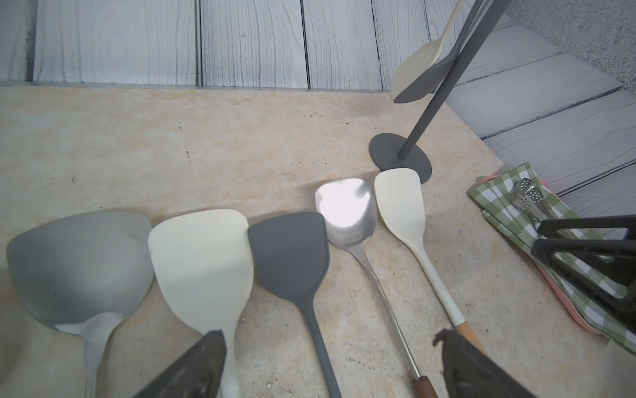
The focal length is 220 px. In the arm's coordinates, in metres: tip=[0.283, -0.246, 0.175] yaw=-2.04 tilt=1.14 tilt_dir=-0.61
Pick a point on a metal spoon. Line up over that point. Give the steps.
Metal spoon: pixel (345, 198)
Going straight down, the gripper lands at: (279, 368)
Error right in the image ≈ 0.064 m
Error up in the image ≈ 0.183 m
Image right, in the arm's axes = (cos(yaw), sin(yaw)) = (cos(-2.04), sin(-2.04)) = (-0.452, -0.892)
Image up, in the arm's axes = (-sin(yaw), cos(yaw)) = (0.892, -0.452)
Move = error right × image right + error up × image up = 0.064 × (-0.452, -0.892) + 0.183 × (0.892, -0.452) = (0.134, -0.140) m
Target = tip + move = (0.283, -0.246) + (0.134, -0.140) = (0.417, -0.386) m
Length of the move = √(0.134² + (-0.140)²) = 0.194 m
Lined up to begin with (within 0.02 m)? 0.194 ≥ 0.02, so no
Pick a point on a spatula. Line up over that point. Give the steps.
Spatula: pixel (199, 243)
Going straight down, the gripper lands at: (279, 368)
Error right in the image ≈ -0.094 m
Error up in the image ≈ 0.091 m
Image right, in the arm's axes = (cos(yaw), sin(yaw)) = (cos(-2.04), sin(-2.04)) = (-0.452, -0.892)
Image up, in the arm's axes = (-sin(yaw), cos(yaw)) = (0.892, -0.452)
Move = error right × image right + error up × image up = -0.094 × (-0.452, -0.892) + 0.091 × (0.892, -0.452) = (0.124, 0.043) m
Target = tip + move = (0.283, -0.246) + (0.124, 0.043) = (0.407, -0.203) m
Length of the move = √(0.124² + 0.043²) = 0.131 m
Lined up to begin with (within 0.02 m)? 0.131 ≥ 0.02, so no
